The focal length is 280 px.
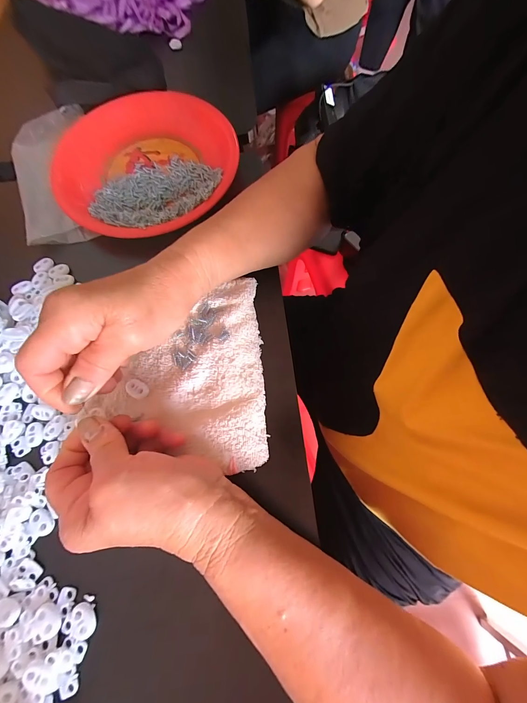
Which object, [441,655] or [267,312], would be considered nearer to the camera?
[441,655]

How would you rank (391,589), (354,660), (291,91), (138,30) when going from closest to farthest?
(354,660) → (391,589) → (138,30) → (291,91)

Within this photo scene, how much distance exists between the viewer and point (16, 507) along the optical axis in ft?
0.77

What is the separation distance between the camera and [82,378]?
7.50 inches

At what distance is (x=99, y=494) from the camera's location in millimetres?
157

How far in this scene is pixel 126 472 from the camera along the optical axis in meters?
0.17

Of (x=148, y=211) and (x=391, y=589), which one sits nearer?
(x=148, y=211)

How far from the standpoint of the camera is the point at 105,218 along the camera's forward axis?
0.34 metres

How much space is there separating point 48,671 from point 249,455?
19.7 centimetres

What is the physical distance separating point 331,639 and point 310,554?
40 mm

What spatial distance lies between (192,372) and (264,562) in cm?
15.5

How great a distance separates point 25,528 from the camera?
0.24 meters

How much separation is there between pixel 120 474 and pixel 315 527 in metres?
0.35

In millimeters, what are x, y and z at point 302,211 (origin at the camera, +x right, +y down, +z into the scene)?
(38, -137, 272)

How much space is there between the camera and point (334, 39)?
31.84 inches

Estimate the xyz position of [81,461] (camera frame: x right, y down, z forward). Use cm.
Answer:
(-12.9, 7.8, 20.1)

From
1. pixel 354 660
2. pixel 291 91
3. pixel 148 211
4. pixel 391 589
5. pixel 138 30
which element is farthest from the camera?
pixel 291 91

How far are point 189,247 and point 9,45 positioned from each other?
1.749 ft

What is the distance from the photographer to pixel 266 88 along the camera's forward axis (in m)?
0.96

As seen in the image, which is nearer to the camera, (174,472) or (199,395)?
(174,472)

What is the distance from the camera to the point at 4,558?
0.23m

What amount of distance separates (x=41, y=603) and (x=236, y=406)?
0.20 metres

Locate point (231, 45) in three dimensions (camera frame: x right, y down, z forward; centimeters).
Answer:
(-8.3, -79.8, 72.8)
